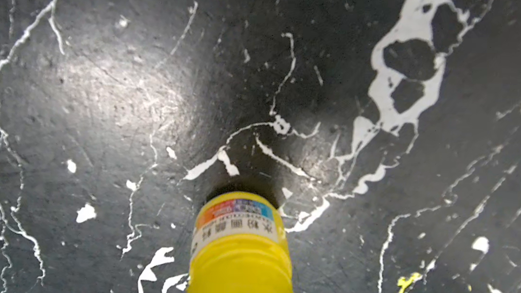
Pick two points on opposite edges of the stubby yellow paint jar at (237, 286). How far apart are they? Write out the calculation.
True span ~ 2.9 cm
Edges: (187, 291), (291, 281)
Span in the image = sqrt((291 - 187)**2 + (291 - 281)**2) = 104 px
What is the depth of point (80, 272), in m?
0.136
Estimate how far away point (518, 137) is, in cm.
10.6
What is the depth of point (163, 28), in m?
0.095
